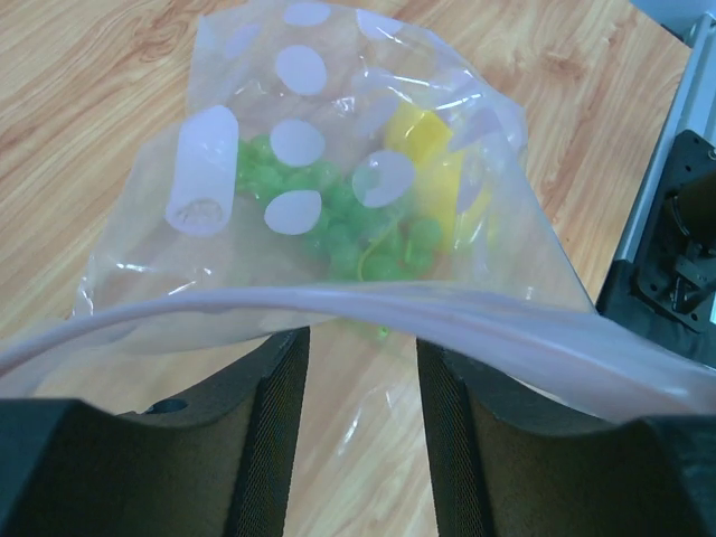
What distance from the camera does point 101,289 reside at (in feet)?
0.765

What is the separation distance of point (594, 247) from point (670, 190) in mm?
104

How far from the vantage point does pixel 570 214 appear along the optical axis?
348 mm

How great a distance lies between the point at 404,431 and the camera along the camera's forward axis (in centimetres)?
25.5

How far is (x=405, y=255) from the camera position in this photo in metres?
0.269

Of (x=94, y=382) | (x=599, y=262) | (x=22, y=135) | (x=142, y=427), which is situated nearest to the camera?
(x=142, y=427)

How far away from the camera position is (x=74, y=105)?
263 millimetres

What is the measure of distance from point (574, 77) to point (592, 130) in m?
0.058

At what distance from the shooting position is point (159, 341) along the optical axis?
23.4cm

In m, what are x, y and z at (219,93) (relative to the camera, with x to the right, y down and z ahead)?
(-0.095, -0.116, 0.283)

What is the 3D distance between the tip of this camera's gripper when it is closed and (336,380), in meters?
0.115

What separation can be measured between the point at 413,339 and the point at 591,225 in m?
0.188

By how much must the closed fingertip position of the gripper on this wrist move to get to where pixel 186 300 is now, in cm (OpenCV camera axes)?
(-9.7, -0.5, 9.0)

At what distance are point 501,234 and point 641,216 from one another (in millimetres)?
150

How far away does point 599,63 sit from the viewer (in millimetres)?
423

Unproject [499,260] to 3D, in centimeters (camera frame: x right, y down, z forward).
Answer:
(9.4, -0.8, 30.5)

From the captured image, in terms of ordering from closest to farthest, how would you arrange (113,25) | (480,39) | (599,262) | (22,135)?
(22,135) → (113,25) → (599,262) → (480,39)

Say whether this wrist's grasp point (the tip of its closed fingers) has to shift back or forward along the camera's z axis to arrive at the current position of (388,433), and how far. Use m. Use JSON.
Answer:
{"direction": "forward", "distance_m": 0.104}

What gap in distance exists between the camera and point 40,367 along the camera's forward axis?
0.713ft

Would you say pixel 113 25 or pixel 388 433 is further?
pixel 113 25

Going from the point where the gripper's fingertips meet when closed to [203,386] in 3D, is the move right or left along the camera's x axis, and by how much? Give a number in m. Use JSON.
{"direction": "left", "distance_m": 0.032}

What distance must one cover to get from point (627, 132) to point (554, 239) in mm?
159

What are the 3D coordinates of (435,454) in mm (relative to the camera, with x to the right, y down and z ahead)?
(18, 47, 111)

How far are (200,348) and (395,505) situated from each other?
13.8cm

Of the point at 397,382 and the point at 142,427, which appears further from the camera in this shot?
the point at 397,382

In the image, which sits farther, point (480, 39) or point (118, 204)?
point (480, 39)

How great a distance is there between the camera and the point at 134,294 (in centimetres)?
23.7
